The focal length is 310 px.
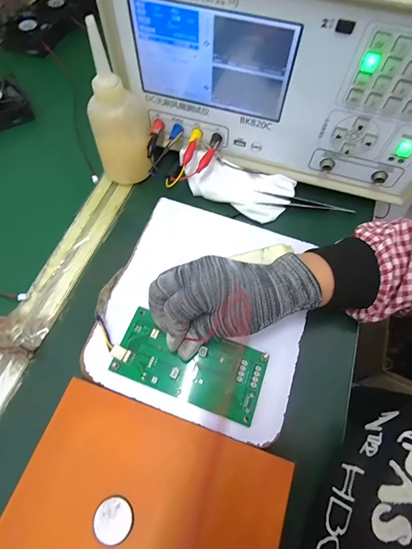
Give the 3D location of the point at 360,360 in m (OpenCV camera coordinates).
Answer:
(0.400, 0.223, 0.789)

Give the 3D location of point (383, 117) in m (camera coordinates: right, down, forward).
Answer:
(0.169, -0.150, 0.291)

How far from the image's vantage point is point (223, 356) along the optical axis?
285 mm

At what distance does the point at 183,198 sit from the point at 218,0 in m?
0.18

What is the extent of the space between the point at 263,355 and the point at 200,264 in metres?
0.11

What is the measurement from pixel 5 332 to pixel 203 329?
7.84 inches

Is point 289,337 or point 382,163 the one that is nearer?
point 289,337

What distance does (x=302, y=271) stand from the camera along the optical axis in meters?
0.27

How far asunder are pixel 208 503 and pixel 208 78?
40.2 cm

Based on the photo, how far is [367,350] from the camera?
786mm

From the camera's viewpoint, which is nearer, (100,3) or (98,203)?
(100,3)

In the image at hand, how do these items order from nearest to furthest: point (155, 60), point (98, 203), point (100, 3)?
point (100, 3) < point (155, 60) < point (98, 203)

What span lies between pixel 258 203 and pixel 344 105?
0.423 feet

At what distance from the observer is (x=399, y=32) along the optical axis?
235 millimetres

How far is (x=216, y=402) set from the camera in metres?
0.27

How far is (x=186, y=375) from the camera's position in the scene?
27.8 centimetres

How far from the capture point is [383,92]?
272mm

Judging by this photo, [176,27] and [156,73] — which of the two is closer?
[176,27]

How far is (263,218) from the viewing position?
36.6 centimetres

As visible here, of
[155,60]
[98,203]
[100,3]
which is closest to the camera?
[100,3]

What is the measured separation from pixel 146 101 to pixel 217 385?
32.7 centimetres

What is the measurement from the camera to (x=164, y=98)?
34.9 centimetres

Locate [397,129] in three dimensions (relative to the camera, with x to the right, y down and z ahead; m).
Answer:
(0.186, -0.141, 0.297)
